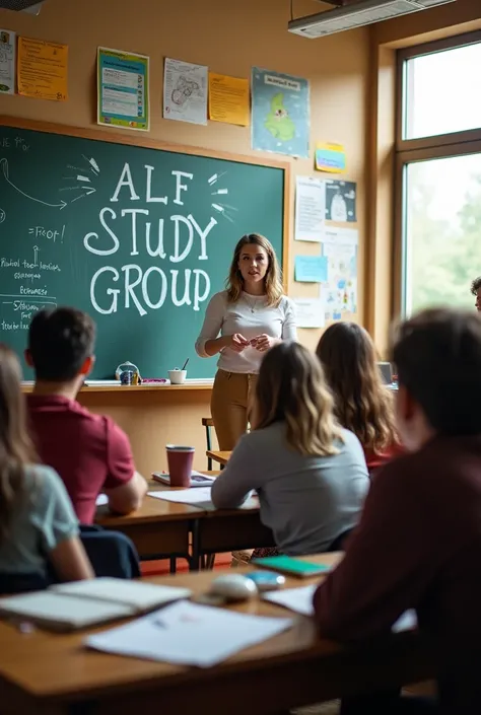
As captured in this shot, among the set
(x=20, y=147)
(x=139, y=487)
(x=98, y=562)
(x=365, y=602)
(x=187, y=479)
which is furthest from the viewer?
(x=20, y=147)

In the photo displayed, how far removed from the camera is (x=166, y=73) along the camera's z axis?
538cm

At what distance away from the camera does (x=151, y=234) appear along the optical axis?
539 centimetres

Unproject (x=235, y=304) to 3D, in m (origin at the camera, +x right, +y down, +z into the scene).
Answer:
(-0.02, -0.28, 5.16)

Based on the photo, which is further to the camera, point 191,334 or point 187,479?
point 191,334

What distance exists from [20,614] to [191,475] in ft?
5.52

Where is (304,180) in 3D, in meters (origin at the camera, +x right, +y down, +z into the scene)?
(0.40, -1.11, 6.06)

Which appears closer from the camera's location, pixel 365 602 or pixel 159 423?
pixel 365 602

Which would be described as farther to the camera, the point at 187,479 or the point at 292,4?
the point at 292,4

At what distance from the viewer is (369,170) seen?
252 inches

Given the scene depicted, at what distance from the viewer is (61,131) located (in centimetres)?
497

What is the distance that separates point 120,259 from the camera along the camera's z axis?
5250mm

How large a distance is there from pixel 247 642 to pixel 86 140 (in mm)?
4026

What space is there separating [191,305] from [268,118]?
1.27m

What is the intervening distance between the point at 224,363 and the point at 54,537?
3.42 m

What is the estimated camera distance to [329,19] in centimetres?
513

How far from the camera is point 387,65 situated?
634 cm

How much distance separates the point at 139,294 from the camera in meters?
5.35

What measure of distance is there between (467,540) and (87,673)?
56cm

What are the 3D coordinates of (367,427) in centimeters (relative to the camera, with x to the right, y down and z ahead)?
(40, 22, 304)

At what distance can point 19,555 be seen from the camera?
178 cm

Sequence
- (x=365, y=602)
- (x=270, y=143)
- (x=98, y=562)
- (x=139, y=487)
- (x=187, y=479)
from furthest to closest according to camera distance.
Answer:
(x=270, y=143), (x=187, y=479), (x=139, y=487), (x=98, y=562), (x=365, y=602)

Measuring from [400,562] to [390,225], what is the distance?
524 centimetres
